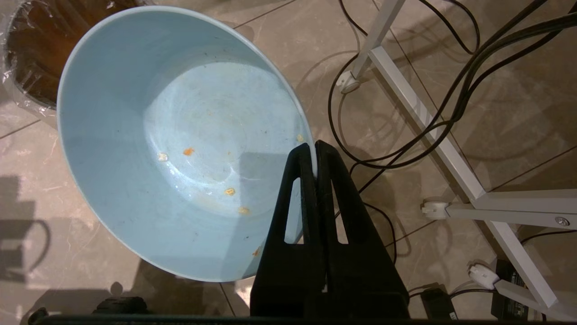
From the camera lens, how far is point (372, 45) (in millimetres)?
491

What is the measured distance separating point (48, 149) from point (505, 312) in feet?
3.415

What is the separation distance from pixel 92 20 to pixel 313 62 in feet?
1.404

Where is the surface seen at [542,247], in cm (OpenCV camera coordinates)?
(53.6, 17.9, 61.9)

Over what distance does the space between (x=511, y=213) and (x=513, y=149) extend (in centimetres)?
33.4

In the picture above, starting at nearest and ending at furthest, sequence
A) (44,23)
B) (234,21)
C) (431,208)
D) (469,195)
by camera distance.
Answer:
(44,23) < (469,195) < (431,208) < (234,21)

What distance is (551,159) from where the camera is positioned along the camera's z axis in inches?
25.99

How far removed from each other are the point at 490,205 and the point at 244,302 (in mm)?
492

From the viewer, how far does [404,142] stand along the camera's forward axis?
648 mm

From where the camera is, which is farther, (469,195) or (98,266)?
(98,266)

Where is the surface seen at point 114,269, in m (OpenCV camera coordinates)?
(-0.378, 0.228, 0.619)

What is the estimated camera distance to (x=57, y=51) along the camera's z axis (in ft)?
1.359

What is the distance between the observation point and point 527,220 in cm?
38.6

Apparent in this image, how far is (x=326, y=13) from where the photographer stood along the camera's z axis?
69.6cm

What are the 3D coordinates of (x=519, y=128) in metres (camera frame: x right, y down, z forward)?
(0.521, -0.078, 0.661)

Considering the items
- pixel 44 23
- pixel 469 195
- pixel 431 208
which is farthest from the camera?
pixel 431 208

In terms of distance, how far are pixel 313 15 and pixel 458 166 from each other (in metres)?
0.471

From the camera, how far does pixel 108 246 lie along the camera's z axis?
2.057 feet

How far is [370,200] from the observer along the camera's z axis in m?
0.635

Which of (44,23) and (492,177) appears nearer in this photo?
(44,23)

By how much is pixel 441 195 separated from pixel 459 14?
17.11 inches

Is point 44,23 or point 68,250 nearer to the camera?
point 44,23

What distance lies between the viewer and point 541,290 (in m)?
0.496
